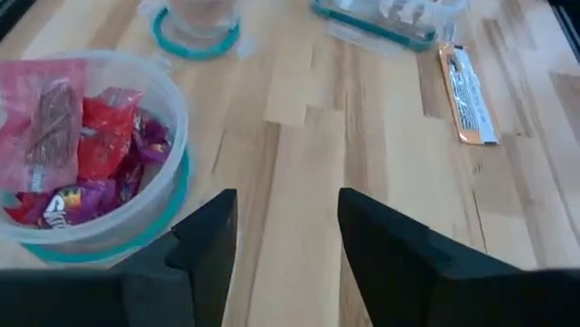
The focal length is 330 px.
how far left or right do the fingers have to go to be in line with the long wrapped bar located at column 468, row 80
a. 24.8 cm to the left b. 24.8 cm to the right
b
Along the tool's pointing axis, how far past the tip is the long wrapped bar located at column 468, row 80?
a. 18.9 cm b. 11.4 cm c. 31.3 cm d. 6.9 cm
c
